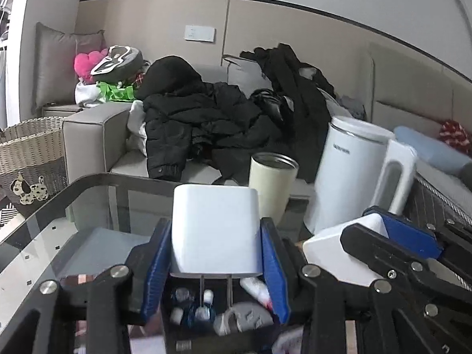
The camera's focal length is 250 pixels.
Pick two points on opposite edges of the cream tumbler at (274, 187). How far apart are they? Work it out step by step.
Actual size ≈ 7.6 cm
Endpoints: (249, 179), (290, 193)
Apparent size = √((290 − 249)² + (193 − 179)²) = 43 px
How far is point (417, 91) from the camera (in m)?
1.181
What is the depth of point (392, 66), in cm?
117.1
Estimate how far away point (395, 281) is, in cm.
8.5
